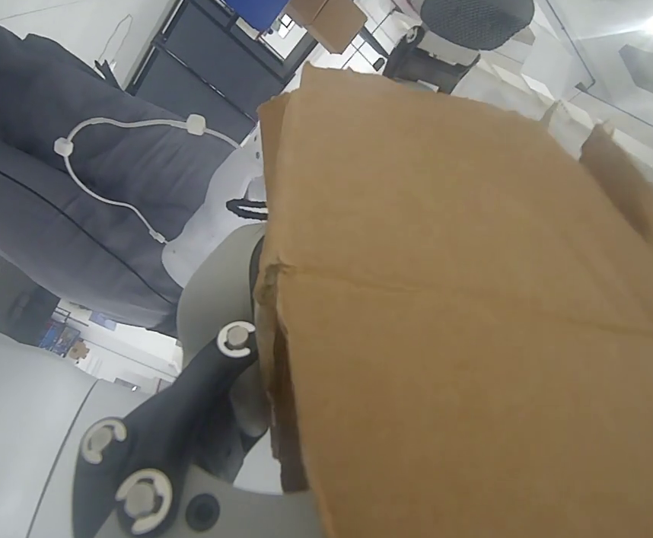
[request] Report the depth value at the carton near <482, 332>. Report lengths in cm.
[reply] Roughly 7.5 cm from the viewpoint.
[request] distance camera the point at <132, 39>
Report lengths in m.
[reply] It's roughly 3.164 m from the lens.
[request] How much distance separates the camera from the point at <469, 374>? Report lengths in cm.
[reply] 6.8 cm.
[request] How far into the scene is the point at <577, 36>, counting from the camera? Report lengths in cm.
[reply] It's 515.2 cm away.
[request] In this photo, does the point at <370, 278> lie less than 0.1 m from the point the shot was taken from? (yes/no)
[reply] Yes.
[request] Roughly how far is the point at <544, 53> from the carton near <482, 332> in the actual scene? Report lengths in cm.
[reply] Straight line: 695.2 cm.
